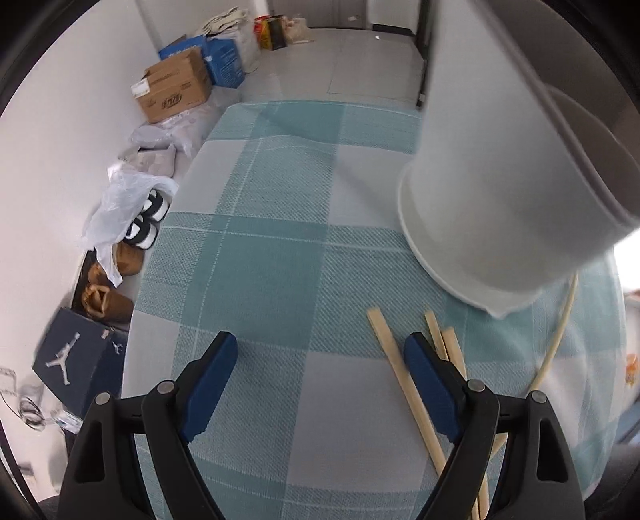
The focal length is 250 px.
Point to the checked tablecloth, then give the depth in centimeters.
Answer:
(272,260), 13.6 centimeters

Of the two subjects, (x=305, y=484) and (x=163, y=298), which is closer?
(x=305, y=484)

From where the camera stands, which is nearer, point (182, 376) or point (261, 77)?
point (182, 376)

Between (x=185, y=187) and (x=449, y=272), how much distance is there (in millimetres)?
183

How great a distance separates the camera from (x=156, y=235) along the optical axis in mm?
634

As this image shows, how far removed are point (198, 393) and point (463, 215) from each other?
115 millimetres

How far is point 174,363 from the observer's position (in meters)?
0.12

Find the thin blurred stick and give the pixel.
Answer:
[560,332]

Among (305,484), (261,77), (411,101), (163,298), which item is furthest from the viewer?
(261,77)

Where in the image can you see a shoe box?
[72,360]

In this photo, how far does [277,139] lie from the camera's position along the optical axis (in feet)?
0.56

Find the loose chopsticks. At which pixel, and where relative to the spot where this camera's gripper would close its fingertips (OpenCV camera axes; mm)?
(400, 376), offset (40, 16, -20)

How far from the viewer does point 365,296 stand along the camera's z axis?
0.13 m

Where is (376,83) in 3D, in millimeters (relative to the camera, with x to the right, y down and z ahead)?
(268, -902, 892)

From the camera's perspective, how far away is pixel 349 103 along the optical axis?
188mm

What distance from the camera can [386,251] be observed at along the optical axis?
13.6 cm

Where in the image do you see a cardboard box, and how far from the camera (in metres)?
(172,92), 0.598 metres

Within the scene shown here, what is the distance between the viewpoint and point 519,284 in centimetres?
8.4

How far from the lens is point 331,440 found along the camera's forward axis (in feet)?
0.34

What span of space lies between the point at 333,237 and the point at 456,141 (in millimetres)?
87

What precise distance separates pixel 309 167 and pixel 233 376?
13.8 cm

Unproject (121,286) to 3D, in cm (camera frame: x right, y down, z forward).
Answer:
(-62.2, 4.0, 58.9)
